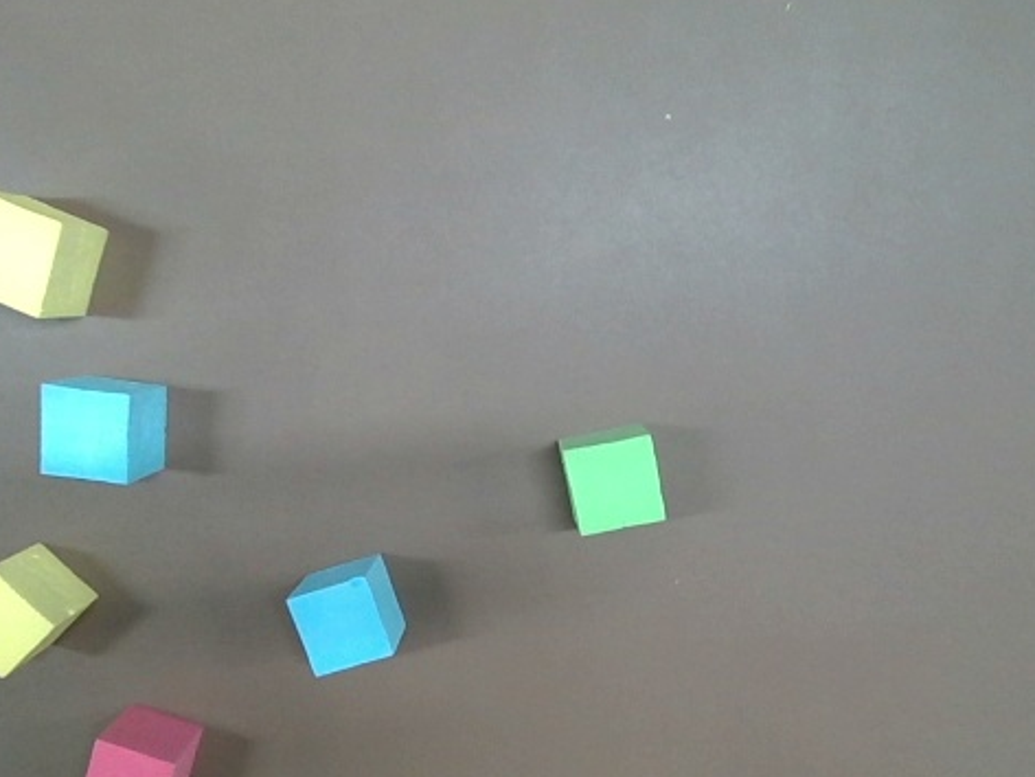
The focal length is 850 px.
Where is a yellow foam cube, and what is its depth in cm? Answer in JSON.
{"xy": [27, 255], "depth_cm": 53.2}
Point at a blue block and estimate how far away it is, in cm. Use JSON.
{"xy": [345, 606], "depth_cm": 58.3}
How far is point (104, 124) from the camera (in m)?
0.566
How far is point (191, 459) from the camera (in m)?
0.619
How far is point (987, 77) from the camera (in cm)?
55.6
